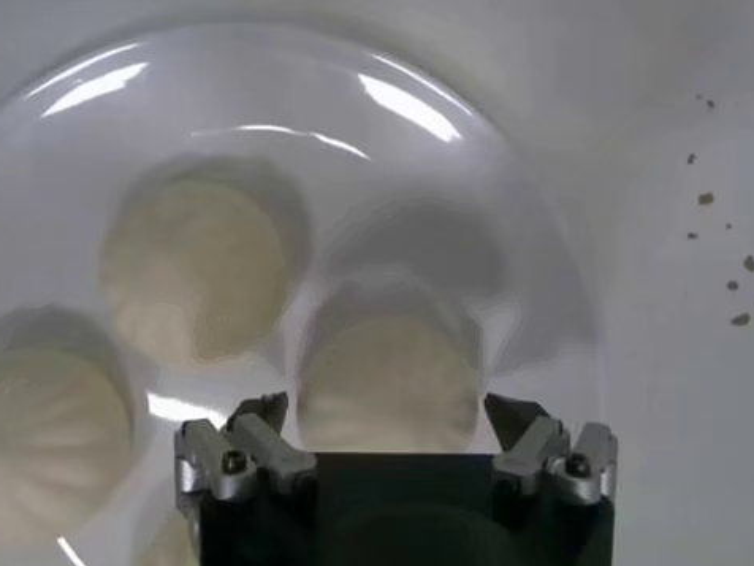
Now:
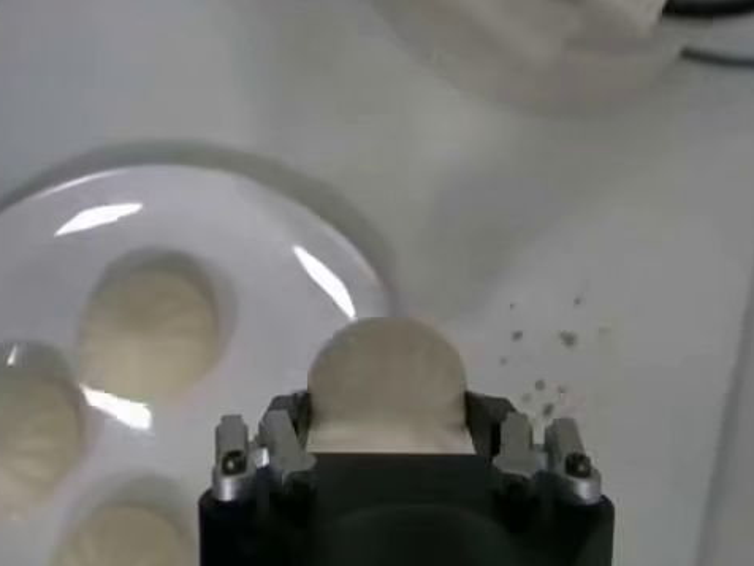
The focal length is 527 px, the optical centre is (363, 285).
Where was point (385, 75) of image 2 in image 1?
out of view
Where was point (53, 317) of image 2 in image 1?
[71, 271]
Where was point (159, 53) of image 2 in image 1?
out of view
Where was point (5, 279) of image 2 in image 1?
out of view
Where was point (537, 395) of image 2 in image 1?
[751, 287]
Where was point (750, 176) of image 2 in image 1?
out of view
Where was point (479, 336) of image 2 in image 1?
[653, 215]
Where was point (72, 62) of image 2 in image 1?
out of view
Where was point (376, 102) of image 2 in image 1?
out of view
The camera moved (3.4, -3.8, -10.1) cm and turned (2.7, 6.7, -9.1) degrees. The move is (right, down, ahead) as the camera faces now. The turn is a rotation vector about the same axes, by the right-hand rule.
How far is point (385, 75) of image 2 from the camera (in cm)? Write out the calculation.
In image 1: out of view, so can't triangulate
Depth: about 37.8 cm
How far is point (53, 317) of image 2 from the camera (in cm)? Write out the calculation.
In image 1: (71, 271)
Lens distortion: small
Corrected for the turn = (71, 271) rotated by (-2.7, -6.7, 9.1) degrees = (-10, 241)
Disparity in y = 241 - 317 = -76 px
Pixels from centre = 241 - 285 = -44 px
Depth = (focal length * move down - pixels from centre * move ahead) / disparity = (527 * (-3.8) - (-44) * (-10.1)) / (-76) = (-2002.6 - 444.4) / (-76) = -2447 / (-76) = 32.2 cm
